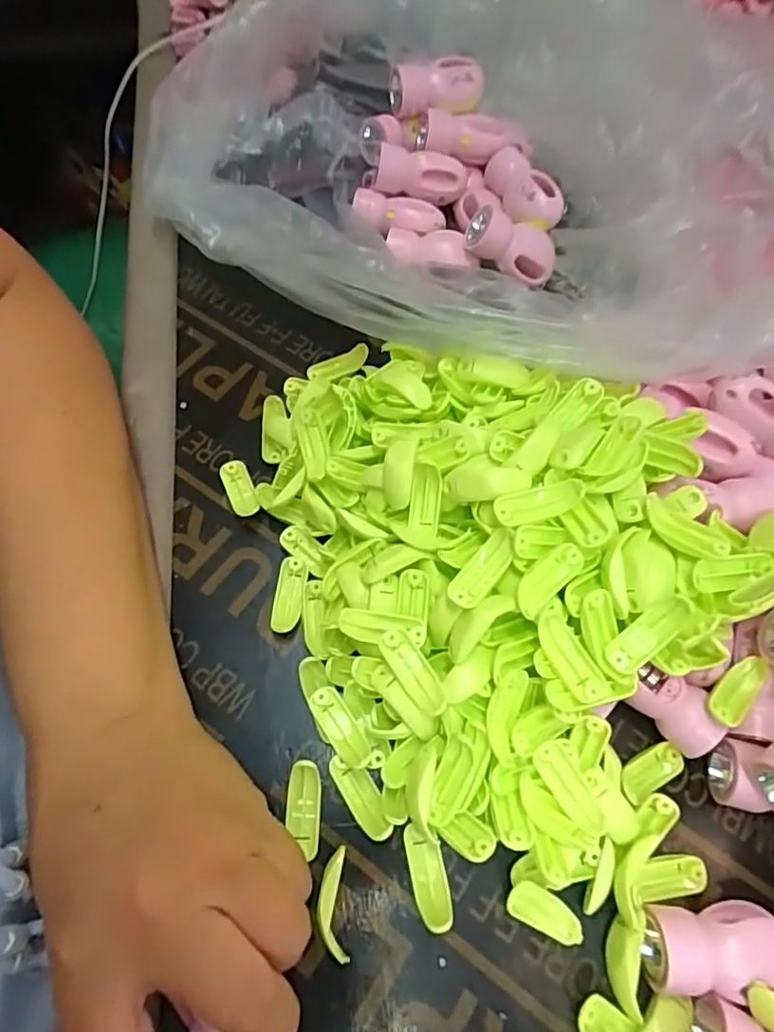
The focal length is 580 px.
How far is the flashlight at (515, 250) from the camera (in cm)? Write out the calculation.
Edges: (467, 226), (554, 269)
Real span ≈ 6.5 cm
Span in pixels = sqrt((554 - 467)^2 + (269 - 226)^2) = 97 px
Depth = focal length * real span / span in pixels = 580 * 6.5 / 97 = 38.9 cm
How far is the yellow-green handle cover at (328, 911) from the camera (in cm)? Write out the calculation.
Edges: (338, 846), (343, 965)
Real span ≈ 5.2 cm
Span in pixels = sqrt((343 - 338)^2 + (965 - 846)^2) = 119 px
Depth = focal length * real span / span in pixels = 580 * 5.2 / 119 = 25.3 cm
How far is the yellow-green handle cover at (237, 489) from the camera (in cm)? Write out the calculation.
Edges: (229, 461), (251, 516)
Real span ≈ 3.4 cm
Span in pixels = sqrt((251 - 229)^2 + (516 - 461)^2) = 59 px
Depth = focal length * real span / span in pixels = 580 * 3.4 / 59 = 33.4 cm
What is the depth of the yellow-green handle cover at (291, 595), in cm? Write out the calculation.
Edges: (297, 558), (282, 634)
Real span ≈ 4.2 cm
Span in pixels = sqrt((297 - 282)^2 + (634 - 558)^2) = 77 px
Depth = focal length * real span / span in pixels = 580 * 4.2 / 77 = 31.6 cm
